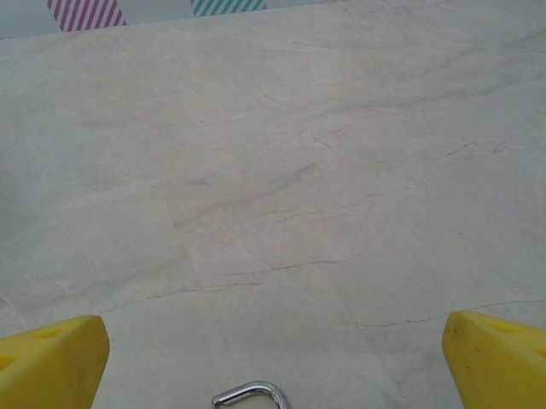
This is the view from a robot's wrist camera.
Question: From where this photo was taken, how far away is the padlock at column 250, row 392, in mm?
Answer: ~139mm

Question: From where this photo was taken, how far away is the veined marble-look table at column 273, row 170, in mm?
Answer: ~216mm

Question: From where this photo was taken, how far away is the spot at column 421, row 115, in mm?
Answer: ~232mm

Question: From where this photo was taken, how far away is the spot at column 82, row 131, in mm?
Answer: ~267mm

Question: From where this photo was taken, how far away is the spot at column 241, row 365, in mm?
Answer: ~146mm

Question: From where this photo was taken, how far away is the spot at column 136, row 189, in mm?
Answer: ~220mm

